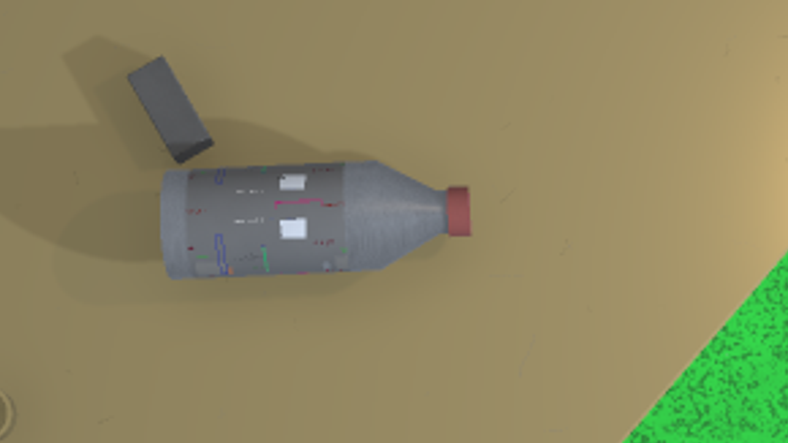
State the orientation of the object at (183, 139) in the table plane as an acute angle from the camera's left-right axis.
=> 60 deg.
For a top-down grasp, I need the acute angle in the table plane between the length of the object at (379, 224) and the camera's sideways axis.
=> 2 deg.
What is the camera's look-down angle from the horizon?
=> 79 deg.
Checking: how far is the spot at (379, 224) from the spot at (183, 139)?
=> 14 cm.
